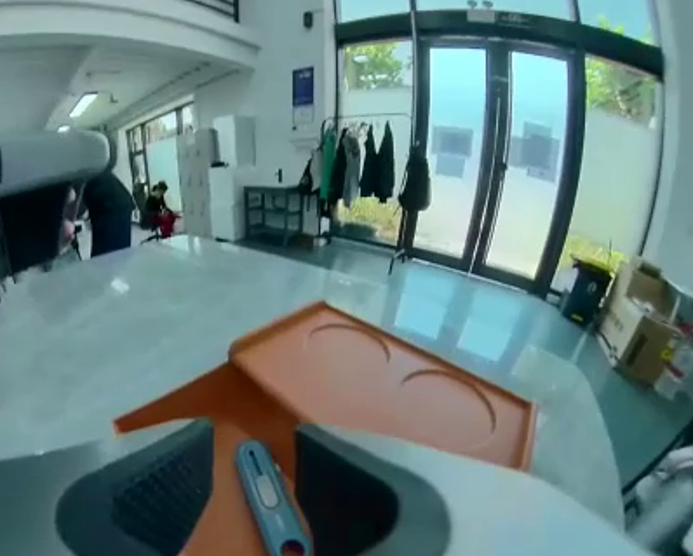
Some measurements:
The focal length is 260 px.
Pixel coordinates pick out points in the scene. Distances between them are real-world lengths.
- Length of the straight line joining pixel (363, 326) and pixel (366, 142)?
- Around 9.1 feet
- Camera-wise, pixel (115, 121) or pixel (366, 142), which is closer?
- Pixel (366, 142)
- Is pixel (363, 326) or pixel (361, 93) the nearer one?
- Pixel (363, 326)
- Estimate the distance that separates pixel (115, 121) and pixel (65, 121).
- Around 5.2 feet
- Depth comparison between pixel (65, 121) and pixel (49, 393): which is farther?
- Pixel (65, 121)
